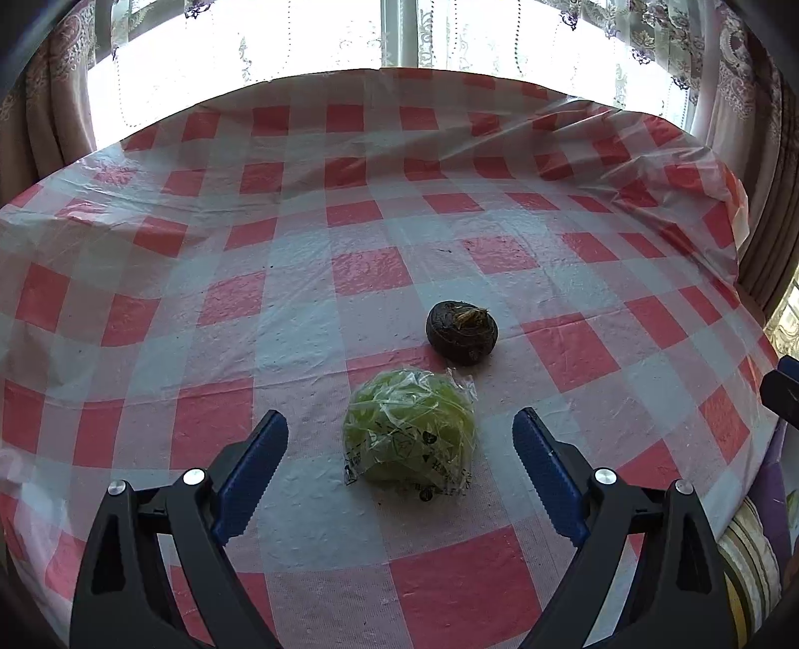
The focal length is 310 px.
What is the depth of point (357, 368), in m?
0.174
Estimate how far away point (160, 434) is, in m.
0.138
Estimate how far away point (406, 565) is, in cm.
10.3
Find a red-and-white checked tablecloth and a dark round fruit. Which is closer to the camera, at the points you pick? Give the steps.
Red-and-white checked tablecloth: at (350, 240), depth ≈ 27.2 cm
Dark round fruit: at (462, 332), depth ≈ 16.5 cm
Comparison: 16.5 < 27.2
Closer: dark round fruit
